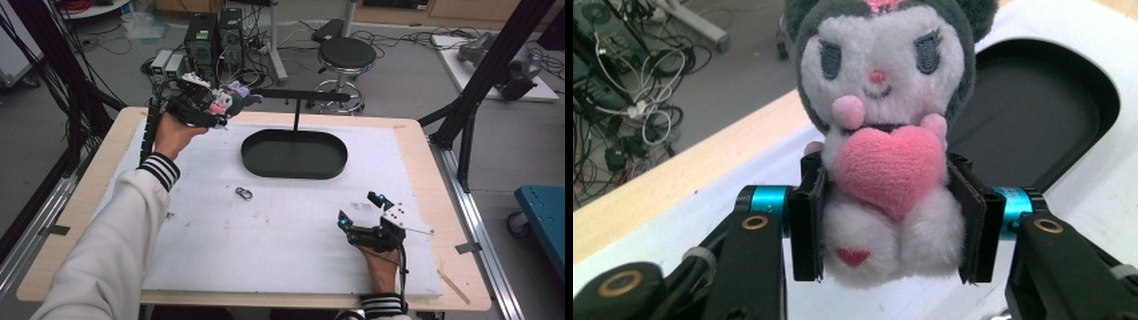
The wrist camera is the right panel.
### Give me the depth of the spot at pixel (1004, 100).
34cm

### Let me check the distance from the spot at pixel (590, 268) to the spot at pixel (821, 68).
32cm

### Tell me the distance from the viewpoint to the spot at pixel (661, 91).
122cm

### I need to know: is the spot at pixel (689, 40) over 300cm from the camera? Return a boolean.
false

